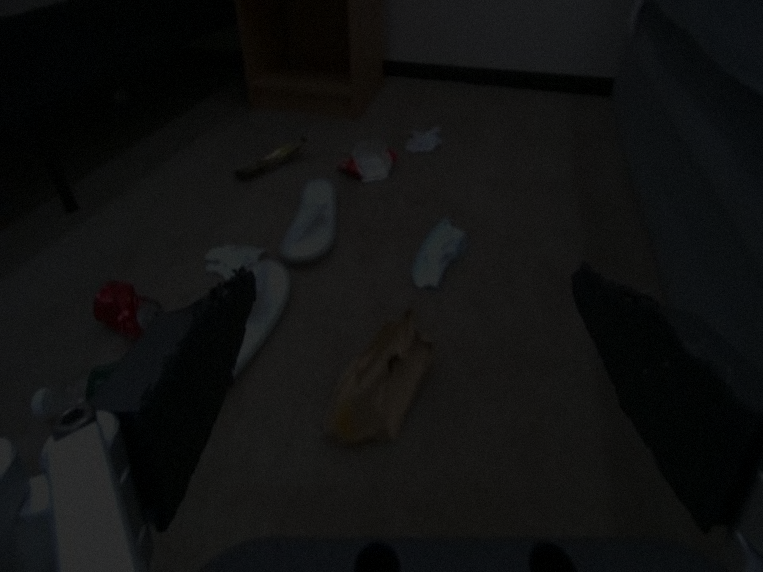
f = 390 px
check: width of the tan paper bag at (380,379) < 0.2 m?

yes

